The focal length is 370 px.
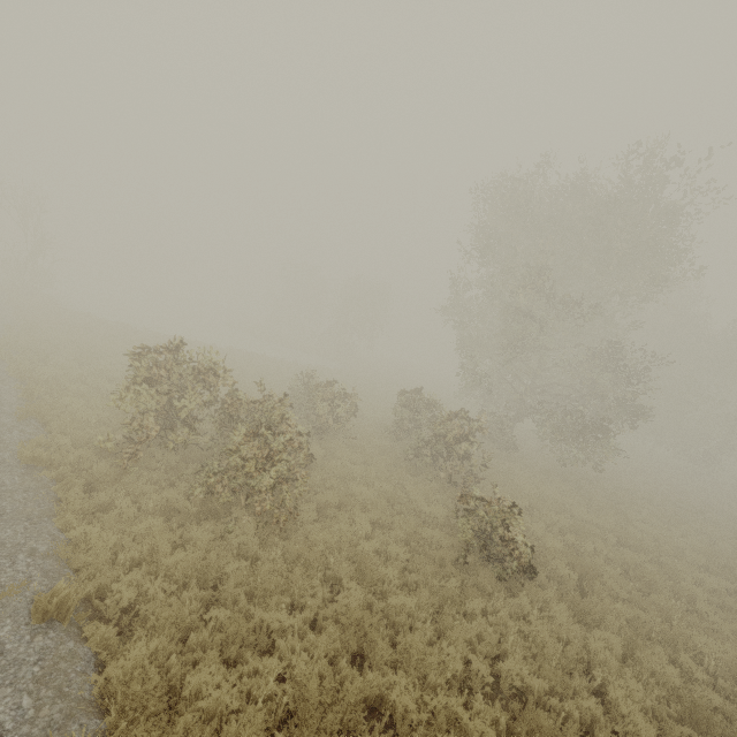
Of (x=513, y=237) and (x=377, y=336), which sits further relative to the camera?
(x=377, y=336)

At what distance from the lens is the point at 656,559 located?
41.6ft

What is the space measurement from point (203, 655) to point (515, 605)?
20.4 feet

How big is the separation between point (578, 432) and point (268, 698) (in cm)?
1812

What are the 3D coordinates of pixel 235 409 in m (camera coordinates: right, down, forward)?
(-3.50, 1.08, 9.70)

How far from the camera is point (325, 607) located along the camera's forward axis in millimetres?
6656

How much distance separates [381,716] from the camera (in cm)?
528

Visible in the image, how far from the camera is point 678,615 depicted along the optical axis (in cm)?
895

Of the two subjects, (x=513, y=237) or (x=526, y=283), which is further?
(x=513, y=237)

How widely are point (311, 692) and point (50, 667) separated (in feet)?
10.1

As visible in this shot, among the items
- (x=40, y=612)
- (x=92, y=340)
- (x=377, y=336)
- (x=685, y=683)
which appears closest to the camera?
(x=40, y=612)

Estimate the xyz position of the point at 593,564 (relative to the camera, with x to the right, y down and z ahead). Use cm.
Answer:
(652, 568, 1066)

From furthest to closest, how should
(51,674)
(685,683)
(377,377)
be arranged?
(377,377) > (685,683) > (51,674)

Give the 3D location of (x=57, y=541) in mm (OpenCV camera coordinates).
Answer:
(-4993, 2778, 5906)

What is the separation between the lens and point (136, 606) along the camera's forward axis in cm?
559

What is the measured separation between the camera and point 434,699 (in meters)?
5.07

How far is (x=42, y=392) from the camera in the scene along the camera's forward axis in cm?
1236

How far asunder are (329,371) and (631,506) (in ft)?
80.2

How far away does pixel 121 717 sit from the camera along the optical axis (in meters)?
4.18

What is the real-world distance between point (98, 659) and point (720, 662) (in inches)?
473

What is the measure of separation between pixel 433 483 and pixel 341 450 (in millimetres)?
3576

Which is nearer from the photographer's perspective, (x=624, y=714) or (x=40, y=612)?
(x=40, y=612)

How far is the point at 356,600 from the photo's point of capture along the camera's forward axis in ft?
22.2
